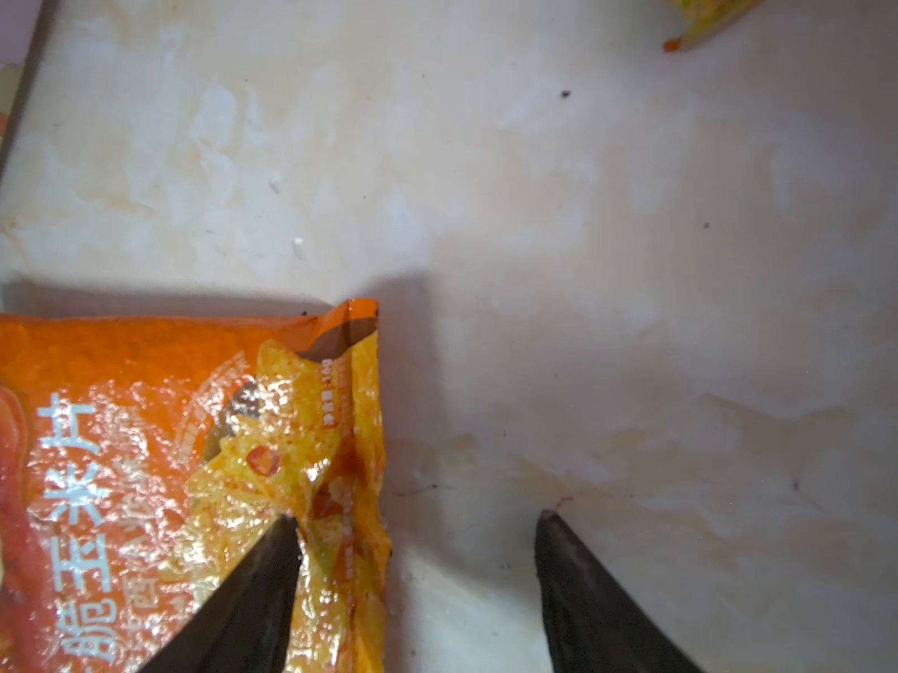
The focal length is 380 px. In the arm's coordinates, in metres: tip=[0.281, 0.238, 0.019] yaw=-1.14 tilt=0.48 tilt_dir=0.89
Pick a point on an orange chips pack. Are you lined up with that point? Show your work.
Orange chips pack: pixel (139, 436)
Spot straight below the gripper: (425, 519)
Gap right in the image: about -0.073 m
Gap up in the image: about 0.023 m
Image right, in the arm's axes = (cos(yaw), sin(yaw)) = (cos(-1.14), sin(-1.14)) = (0.418, -0.909)
Image up, in the arm's axes = (-sin(yaw), cos(yaw)) = (0.909, 0.418)
Move = gap right * image right + gap up * image up = -0.073 * (0.418, -0.909) + 0.023 * (0.909, 0.418) = (-0.010, 0.076) m
New position = tip + move = (0.281, 0.238) + (-0.010, 0.076) = (0.271, 0.314) m
Length of the move = sqrt((-0.010)^2 + 0.076^2) = 0.077 m
Lined up (within 0.02 m)? 0.077 >= 0.02, so no
